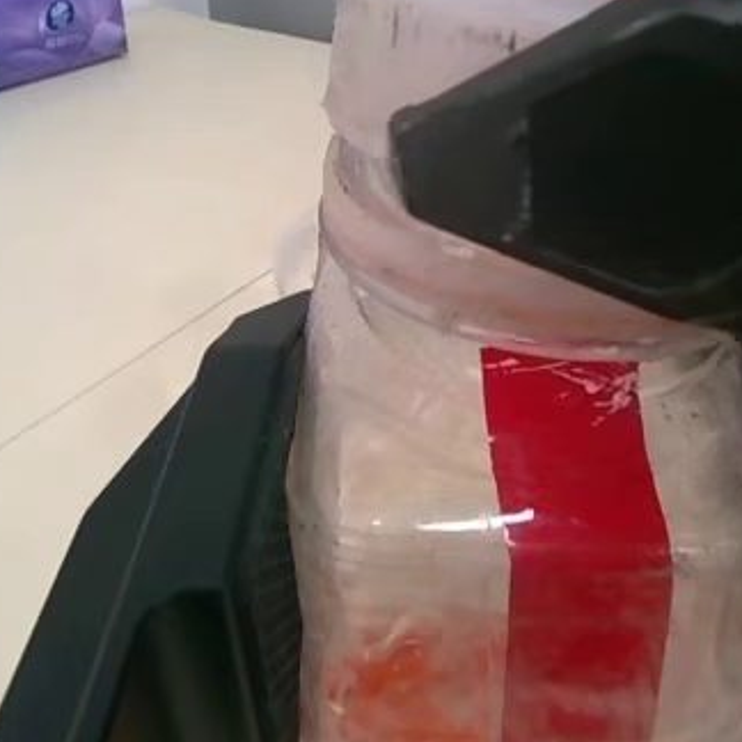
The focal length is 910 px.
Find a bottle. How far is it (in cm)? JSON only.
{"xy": [557, 534], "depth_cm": 6.0}
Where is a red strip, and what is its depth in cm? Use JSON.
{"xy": [571, 466], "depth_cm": 6.4}
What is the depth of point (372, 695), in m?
0.066
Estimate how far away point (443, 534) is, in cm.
6.1
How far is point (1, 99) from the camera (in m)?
0.569
